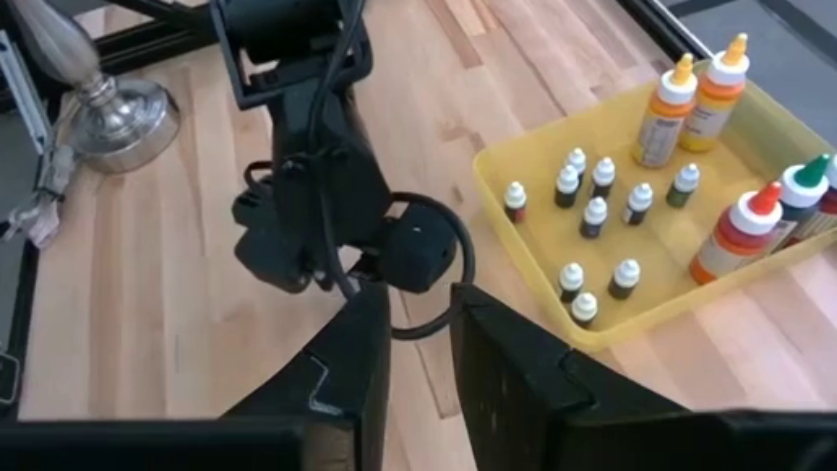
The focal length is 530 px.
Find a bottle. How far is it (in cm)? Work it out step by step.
Position in the image: (722, 85)
Edges: (687, 149), (747, 37)
Size in pixels = √((747 − 687)² + (149 − 37)²) = 127 px
Physical size ≈ 10.9 cm
Depth = focal length × physical size ÷ size in pixels = 530 × 10.9 ÷ 127 = 45.5 cm
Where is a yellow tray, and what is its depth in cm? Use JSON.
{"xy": [768, 142], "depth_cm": 46.3}
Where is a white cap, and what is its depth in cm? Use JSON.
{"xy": [516, 190], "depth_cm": 46.4}
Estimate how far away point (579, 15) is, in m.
0.64
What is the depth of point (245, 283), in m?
0.51
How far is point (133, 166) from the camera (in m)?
0.62
